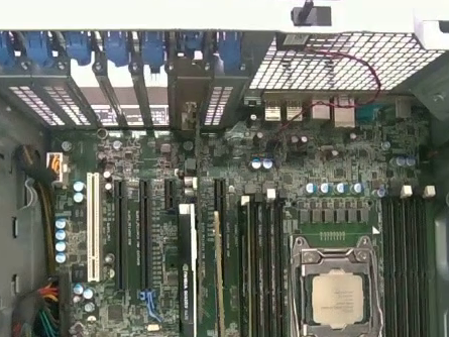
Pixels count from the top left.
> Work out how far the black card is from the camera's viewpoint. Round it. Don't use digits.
Twenty-six centimetres
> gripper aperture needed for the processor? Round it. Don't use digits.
Four centimetres
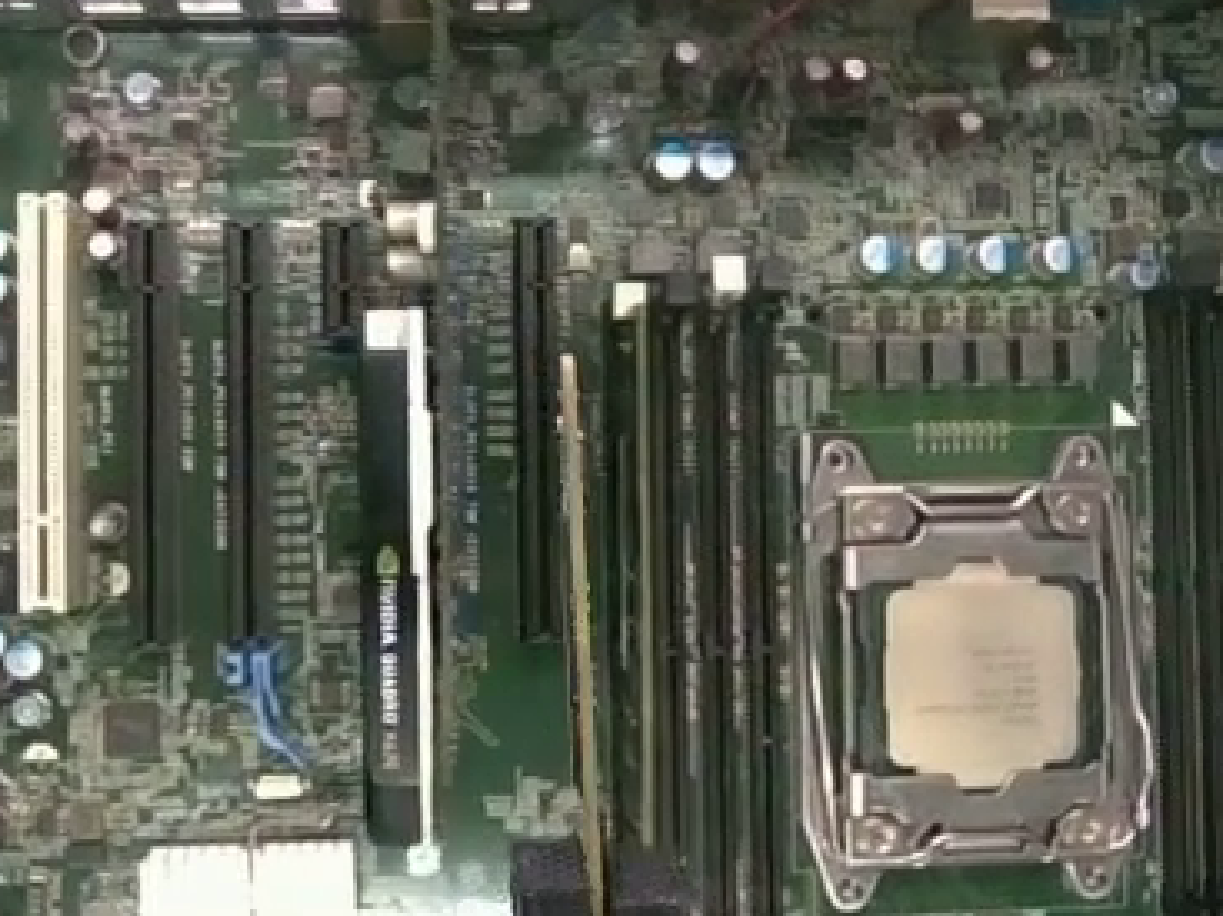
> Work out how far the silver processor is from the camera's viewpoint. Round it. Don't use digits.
Twenty-nine centimetres
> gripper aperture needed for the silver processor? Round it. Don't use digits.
Four centimetres
